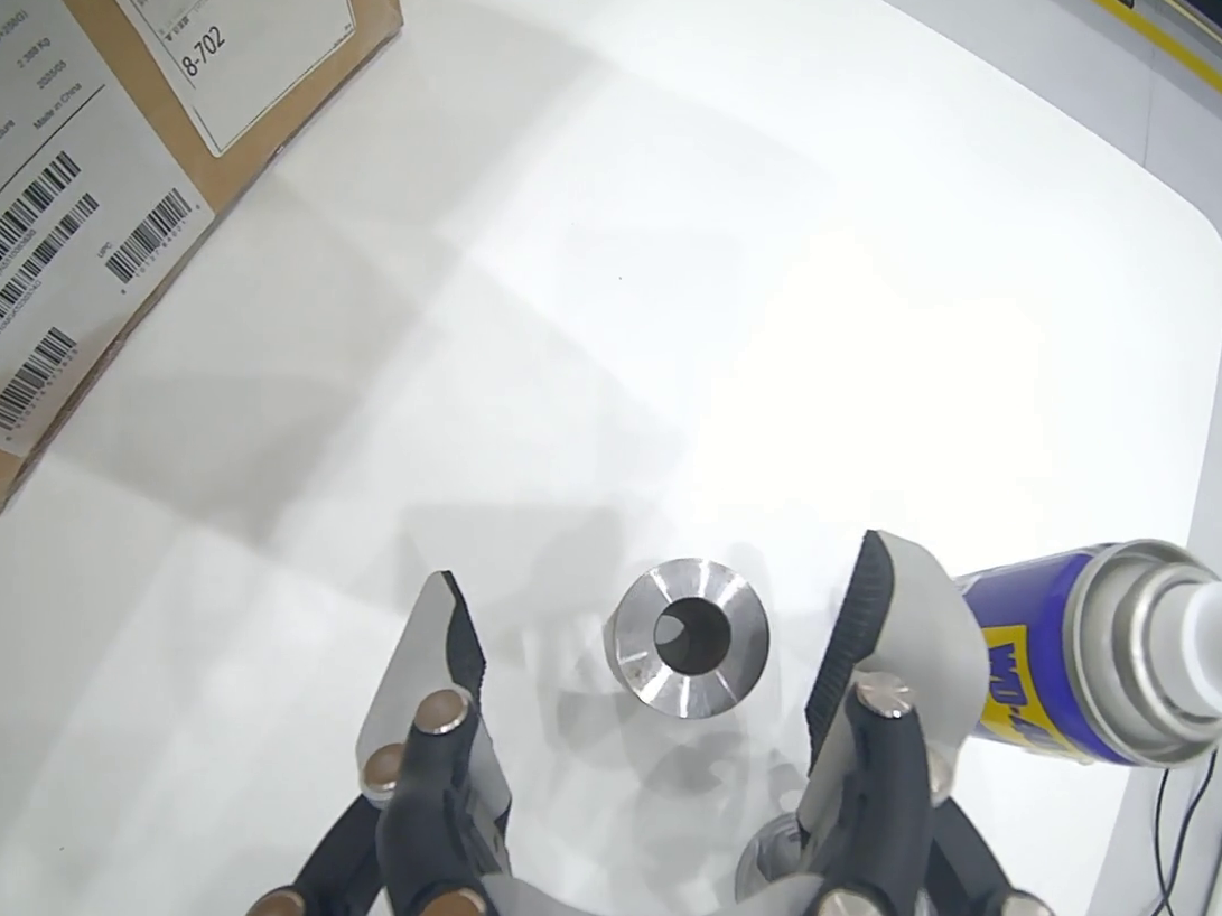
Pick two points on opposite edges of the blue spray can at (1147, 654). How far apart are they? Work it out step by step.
Real span ≈ 4.3 cm
Edges: (1133, 541), (1161, 767)
Span in the image = sqrt((1161 - 1133)^2 + (767 - 541)^2) = 228 px
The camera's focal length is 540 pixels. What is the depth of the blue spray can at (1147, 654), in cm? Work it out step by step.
Distance from the camera = focal length * real span / span in the image = 540 * 4.3 / 228 = 10.2 cm
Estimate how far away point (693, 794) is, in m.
0.170
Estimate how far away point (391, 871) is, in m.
0.064
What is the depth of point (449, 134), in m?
0.197
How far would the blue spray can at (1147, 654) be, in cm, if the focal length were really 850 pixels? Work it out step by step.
Distance from the camera = focal length * real span / span in the image = 850 * 4.3 / 228 = 16.0 cm
